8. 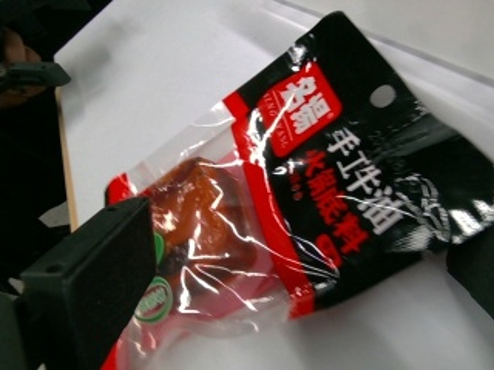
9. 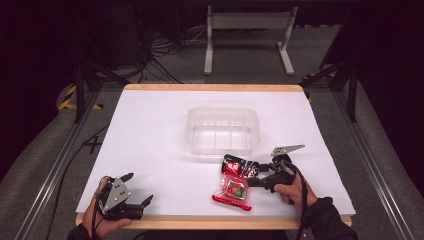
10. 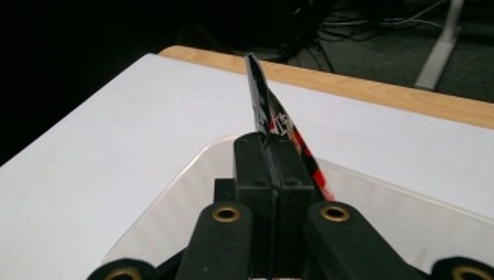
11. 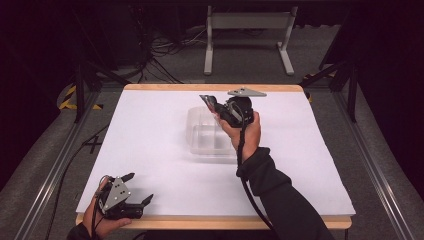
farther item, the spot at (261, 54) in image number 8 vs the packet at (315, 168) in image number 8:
The spot at (261, 54) in image number 8.
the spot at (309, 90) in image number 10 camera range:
15.8 inches.
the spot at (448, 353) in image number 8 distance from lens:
3.4 inches.
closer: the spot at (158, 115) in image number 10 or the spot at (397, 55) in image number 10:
The spot at (158, 115) in image number 10.
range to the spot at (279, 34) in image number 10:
68.4 inches.
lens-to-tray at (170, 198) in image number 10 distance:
8.3 inches.
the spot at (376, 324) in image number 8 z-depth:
3.9 inches.
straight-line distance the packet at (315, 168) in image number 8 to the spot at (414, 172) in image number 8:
1.3 inches.
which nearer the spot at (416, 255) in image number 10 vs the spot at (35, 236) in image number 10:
The spot at (416, 255) in image number 10.
